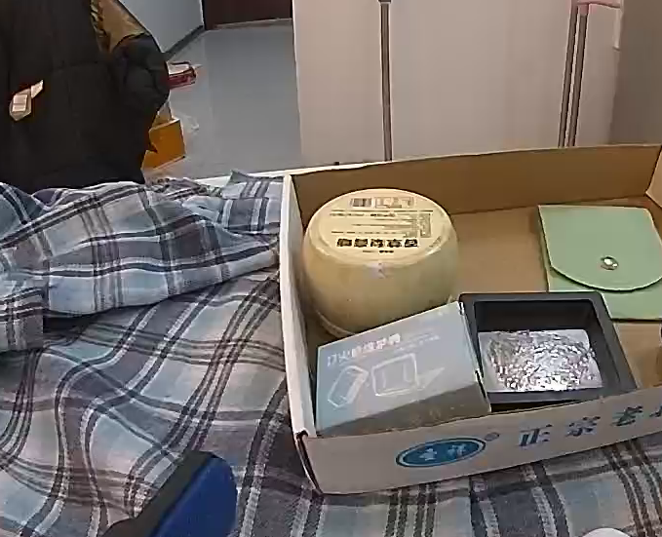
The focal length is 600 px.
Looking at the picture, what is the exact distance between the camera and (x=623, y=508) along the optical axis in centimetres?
19.0

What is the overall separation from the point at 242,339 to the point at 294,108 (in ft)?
8.067

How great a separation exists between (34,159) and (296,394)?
4.487ft

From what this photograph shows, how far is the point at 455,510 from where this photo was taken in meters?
0.201

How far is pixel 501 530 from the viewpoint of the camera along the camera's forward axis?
0.193 metres

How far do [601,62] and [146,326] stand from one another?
5.364 feet

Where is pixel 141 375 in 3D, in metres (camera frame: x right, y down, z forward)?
(-0.096, 0.051, 0.285)

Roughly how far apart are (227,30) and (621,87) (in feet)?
10.981

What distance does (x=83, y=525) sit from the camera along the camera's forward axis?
0.711 ft

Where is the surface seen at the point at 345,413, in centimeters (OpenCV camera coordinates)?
(0.4, 5.3, 21.8)

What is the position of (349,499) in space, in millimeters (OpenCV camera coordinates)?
(4, 87, 216)

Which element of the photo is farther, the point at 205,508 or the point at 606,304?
the point at 606,304

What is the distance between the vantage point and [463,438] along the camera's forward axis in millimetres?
196

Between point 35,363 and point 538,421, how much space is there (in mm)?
241

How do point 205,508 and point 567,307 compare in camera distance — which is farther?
point 567,307

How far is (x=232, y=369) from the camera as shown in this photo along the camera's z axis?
0.276 metres

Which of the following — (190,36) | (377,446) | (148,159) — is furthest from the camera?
(190,36)

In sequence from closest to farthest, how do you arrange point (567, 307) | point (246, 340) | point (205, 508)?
point (205, 508) < point (567, 307) < point (246, 340)

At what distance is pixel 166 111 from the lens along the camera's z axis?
223.2cm

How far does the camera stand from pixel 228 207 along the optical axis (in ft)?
1.274

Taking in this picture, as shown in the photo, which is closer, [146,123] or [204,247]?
[204,247]

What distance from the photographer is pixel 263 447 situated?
23.4 cm

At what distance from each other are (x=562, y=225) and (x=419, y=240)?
0.380ft
